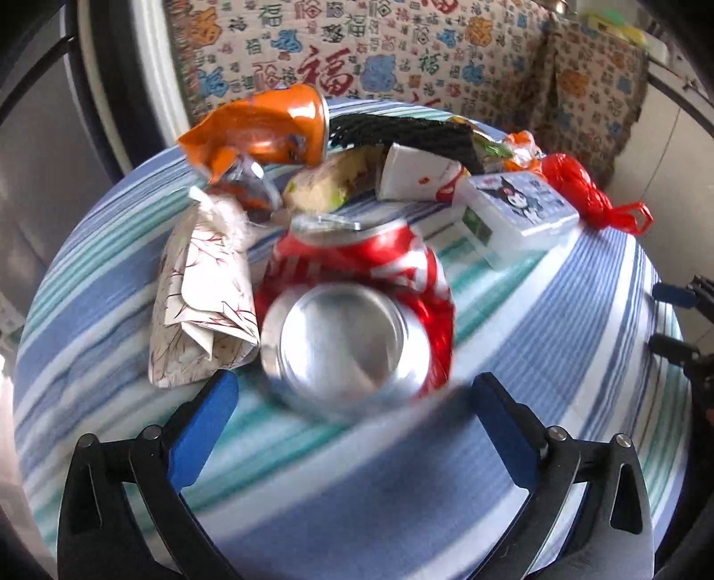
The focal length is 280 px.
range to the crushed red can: 4 inches
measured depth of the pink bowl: No pink bowl in this image
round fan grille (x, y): Can't see any round fan grille
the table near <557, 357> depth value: 5 inches
